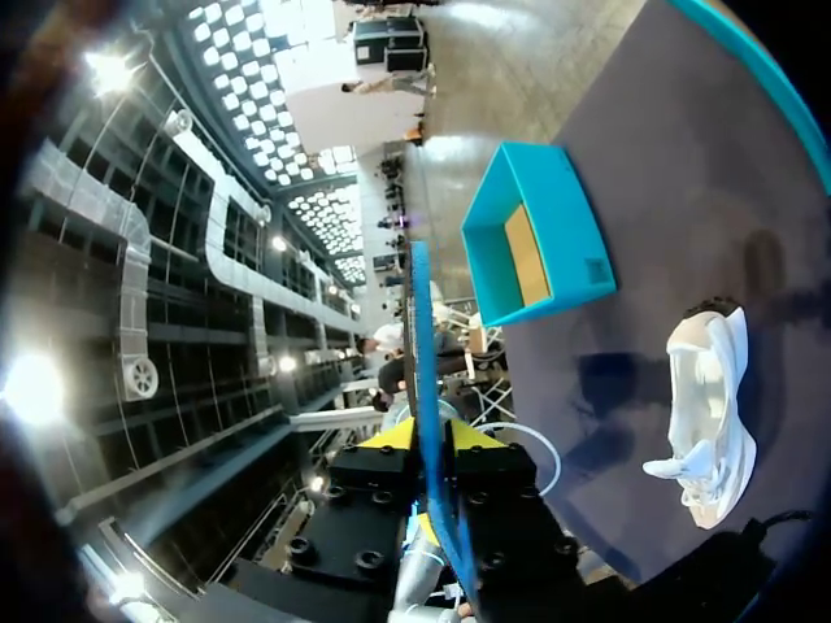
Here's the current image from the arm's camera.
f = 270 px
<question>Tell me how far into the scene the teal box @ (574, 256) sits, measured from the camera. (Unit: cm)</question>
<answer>37.9</answer>
